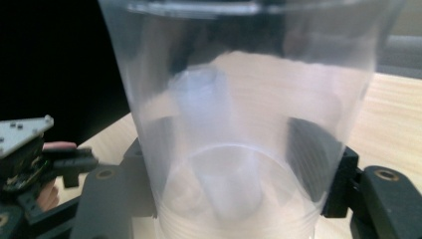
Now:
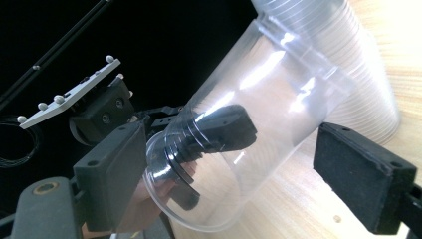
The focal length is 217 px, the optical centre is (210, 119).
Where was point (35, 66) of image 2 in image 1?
out of view
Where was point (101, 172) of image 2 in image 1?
on the gripper
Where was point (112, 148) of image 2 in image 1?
on the gripper
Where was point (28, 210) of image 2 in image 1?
on the gripper
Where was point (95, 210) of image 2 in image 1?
on the gripper
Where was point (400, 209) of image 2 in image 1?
on the gripper
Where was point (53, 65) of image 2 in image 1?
out of view
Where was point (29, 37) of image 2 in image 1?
out of view
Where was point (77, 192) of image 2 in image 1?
on the gripper
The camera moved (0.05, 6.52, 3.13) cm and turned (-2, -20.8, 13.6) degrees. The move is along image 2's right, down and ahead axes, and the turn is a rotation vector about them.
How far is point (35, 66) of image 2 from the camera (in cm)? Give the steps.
Match in image 1: out of view, so can't triangulate
Depth: about 83.8 cm
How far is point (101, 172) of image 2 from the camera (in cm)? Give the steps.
Match in image 1: it moves with the camera, so can't triangulate
Depth: about 6.3 cm
